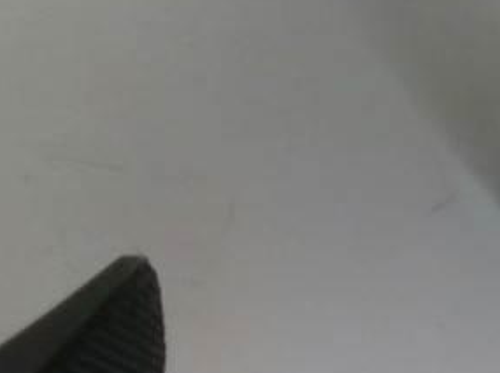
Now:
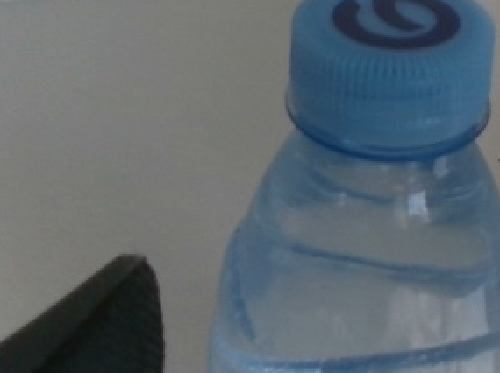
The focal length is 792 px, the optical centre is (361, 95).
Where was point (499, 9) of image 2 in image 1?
out of view
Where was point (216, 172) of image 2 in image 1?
out of view
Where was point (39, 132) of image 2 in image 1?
out of view
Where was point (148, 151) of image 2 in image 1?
out of view
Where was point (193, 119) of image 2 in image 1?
out of view
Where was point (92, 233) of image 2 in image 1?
out of view
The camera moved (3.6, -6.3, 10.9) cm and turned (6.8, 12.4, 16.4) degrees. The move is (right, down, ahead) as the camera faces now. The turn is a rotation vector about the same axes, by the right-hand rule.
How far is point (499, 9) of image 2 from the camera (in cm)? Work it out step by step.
Match in image 1: out of view, so can't triangulate
Depth by eye ~ 59.8 cm
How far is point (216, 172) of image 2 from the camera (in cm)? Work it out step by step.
Match in image 1: out of view, so can't triangulate
Depth by eye ~ 35.2 cm
